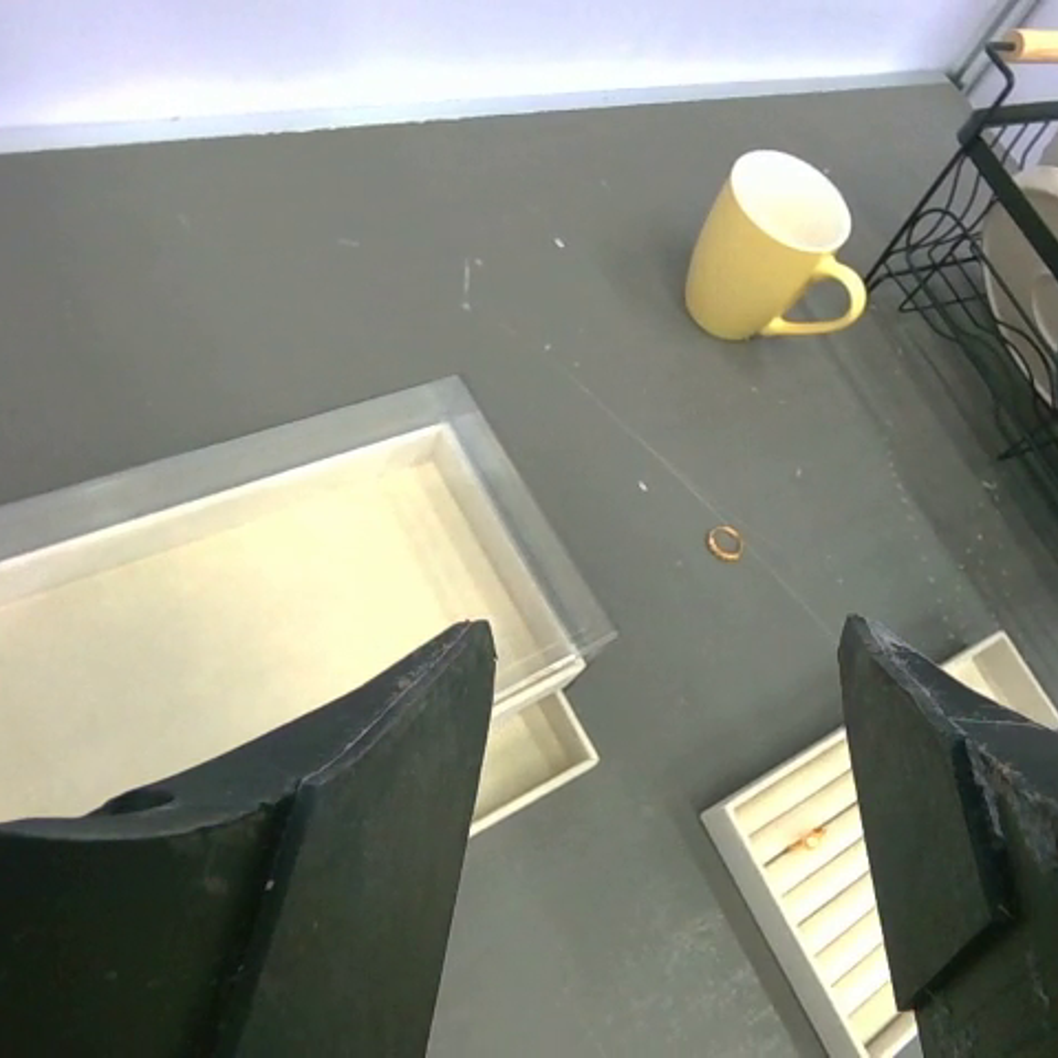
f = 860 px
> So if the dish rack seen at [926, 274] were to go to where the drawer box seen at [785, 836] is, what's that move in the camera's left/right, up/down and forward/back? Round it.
left by 0.16 m, down by 0.37 m and back by 0.28 m
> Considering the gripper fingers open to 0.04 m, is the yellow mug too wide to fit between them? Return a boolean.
true
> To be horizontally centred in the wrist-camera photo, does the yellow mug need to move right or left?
left
